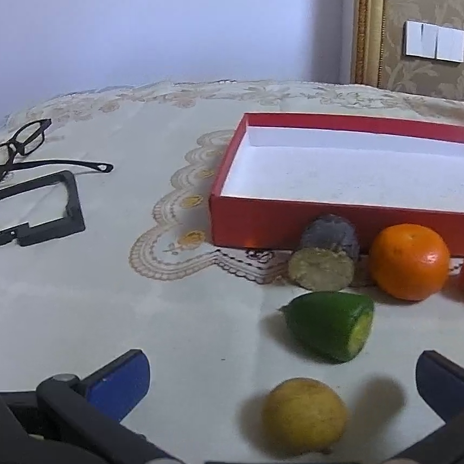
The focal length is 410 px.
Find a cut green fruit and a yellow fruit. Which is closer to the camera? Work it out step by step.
Cut green fruit: at (329, 322), depth ≈ 16.3 cm
Yellow fruit: at (305, 415), depth ≈ 12.6 cm
Depths: 12.6 < 16.3
Closer to the camera: yellow fruit
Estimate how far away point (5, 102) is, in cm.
84.3
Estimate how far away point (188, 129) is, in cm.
44.3
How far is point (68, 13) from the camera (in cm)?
76.6
